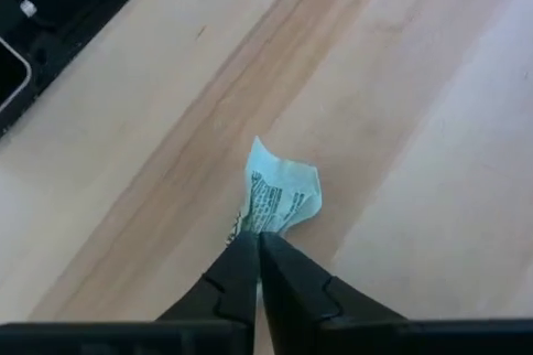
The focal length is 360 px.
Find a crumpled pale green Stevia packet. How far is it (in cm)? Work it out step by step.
Pixel: (280, 192)
Endpoints: (247, 185), (322, 201)
Span in the image = √((322 - 247)² + (201 - 185)²) = 77 px
Actual span ≈ 2.5 cm
Depth = focal length · actual span / span in the image = 360 · 2.5 / 77 = 11.7 cm
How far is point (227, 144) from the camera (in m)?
0.132
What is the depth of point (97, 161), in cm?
14.0
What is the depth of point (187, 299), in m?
0.067
